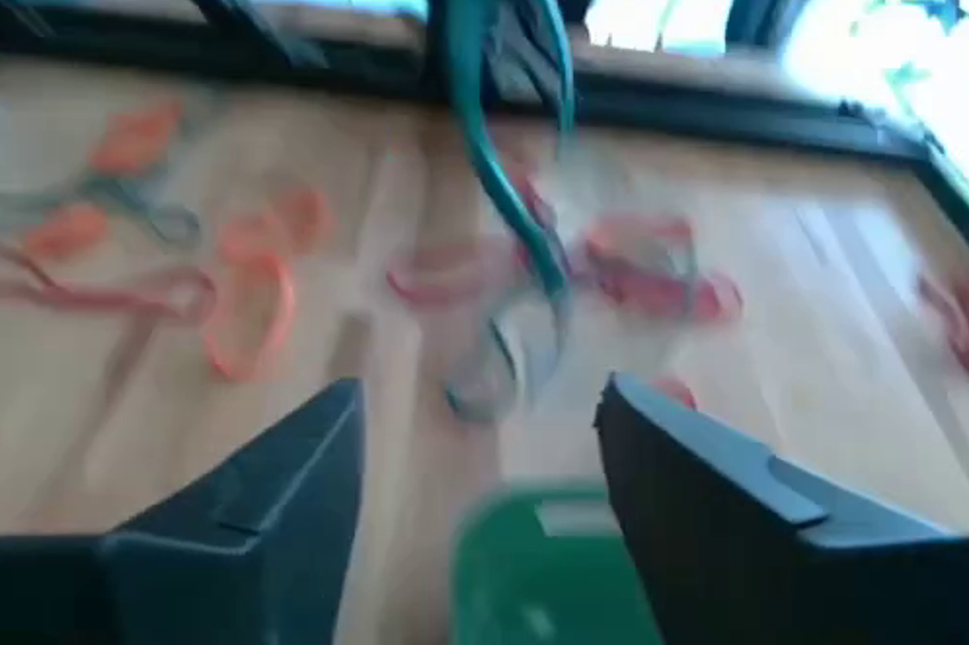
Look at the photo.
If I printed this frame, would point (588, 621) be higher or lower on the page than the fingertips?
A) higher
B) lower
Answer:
B)
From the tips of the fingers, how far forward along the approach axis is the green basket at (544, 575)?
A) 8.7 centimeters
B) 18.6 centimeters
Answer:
A)
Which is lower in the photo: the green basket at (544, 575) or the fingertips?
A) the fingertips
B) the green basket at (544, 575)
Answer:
B)
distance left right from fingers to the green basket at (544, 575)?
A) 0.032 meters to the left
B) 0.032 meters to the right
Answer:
B)
